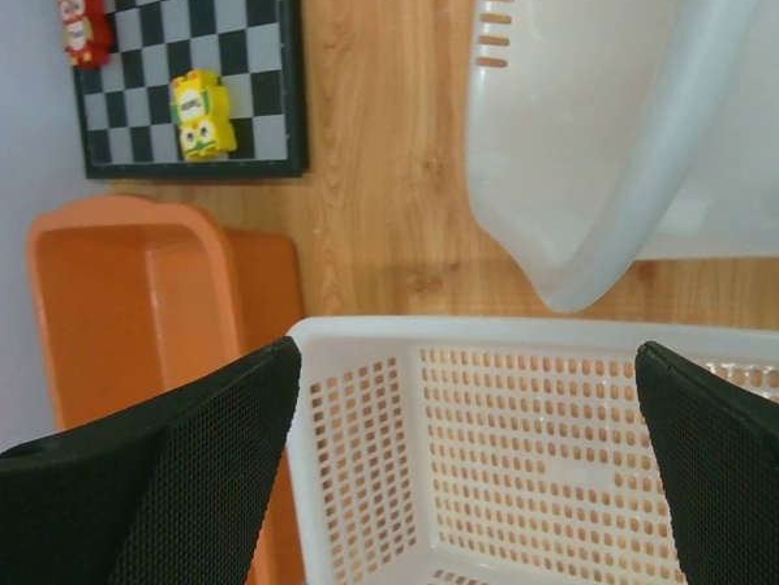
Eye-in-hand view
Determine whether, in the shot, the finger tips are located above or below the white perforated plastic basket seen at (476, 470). above
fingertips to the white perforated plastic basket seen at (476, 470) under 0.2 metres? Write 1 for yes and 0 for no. 0
